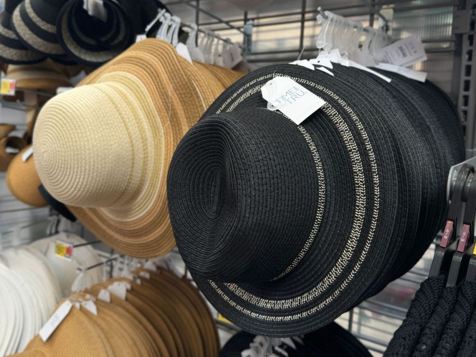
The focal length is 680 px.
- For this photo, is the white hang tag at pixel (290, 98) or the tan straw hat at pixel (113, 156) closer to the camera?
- The white hang tag.
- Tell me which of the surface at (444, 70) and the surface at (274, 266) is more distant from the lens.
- The surface at (444, 70).
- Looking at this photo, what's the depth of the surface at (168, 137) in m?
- 1.050 m.
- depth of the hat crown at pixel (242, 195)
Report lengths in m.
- 0.781 m.
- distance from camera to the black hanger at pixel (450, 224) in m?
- 0.799 m.
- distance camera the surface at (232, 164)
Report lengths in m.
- 0.790 m.
